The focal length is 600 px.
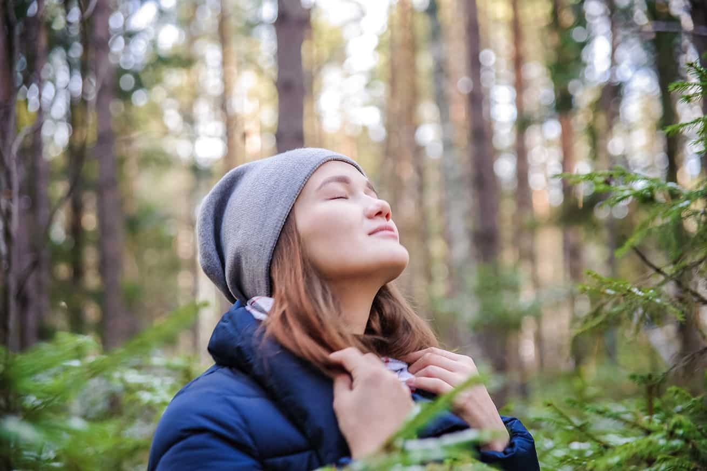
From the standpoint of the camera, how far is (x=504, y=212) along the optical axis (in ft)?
81.6

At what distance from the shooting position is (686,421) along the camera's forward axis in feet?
6.60

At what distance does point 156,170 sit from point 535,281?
12990 mm

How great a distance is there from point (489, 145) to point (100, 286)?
809cm

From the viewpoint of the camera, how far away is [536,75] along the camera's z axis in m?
23.5

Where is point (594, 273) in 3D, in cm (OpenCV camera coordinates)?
(87, 14, 215)

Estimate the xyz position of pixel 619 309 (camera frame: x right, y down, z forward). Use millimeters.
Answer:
(1032, 288, 2314)

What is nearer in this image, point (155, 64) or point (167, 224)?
point (155, 64)

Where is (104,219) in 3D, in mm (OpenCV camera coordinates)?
(-4090, -261, 9805)

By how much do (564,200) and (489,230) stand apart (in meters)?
1.34

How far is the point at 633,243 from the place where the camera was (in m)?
2.39

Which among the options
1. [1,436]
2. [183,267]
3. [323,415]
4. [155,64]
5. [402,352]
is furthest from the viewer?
[183,267]

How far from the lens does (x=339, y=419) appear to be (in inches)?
63.9

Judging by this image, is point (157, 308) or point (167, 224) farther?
point (157, 308)

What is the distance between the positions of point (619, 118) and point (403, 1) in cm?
859

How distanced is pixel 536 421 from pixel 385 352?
1.27 meters

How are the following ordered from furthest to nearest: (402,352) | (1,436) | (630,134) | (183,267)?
(183,267), (630,134), (402,352), (1,436)

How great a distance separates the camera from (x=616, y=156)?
36.2ft

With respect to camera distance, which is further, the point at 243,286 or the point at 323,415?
the point at 243,286

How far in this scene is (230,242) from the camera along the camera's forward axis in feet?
7.34

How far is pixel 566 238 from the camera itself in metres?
16.5

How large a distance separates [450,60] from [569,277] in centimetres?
945

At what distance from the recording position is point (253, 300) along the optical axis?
2.01 metres
